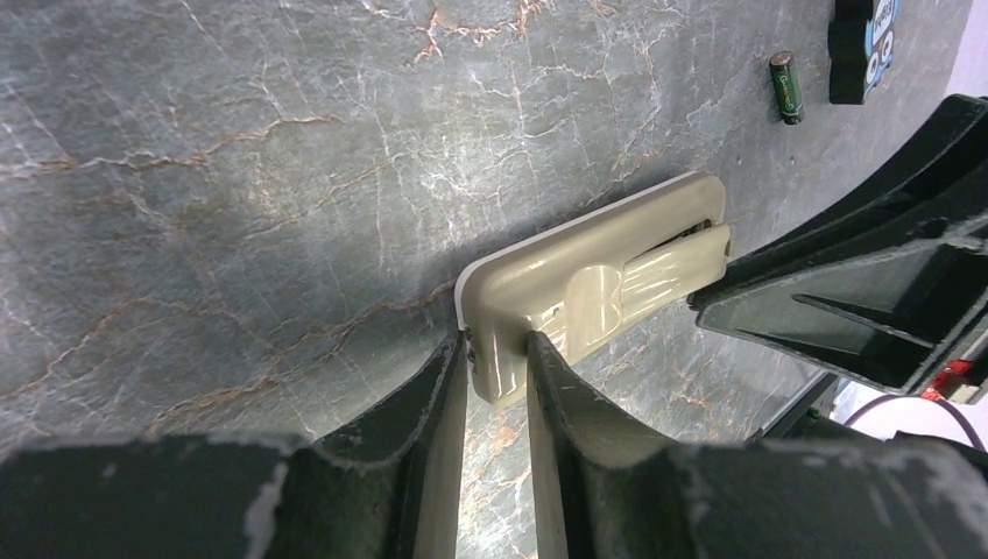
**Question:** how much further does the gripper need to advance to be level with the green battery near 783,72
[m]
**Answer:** approx. 0.155 metres

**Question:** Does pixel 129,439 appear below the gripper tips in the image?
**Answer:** yes

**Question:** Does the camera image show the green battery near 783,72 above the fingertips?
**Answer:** yes

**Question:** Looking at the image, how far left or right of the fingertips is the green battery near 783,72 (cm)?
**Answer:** right: 14.3 centimetres

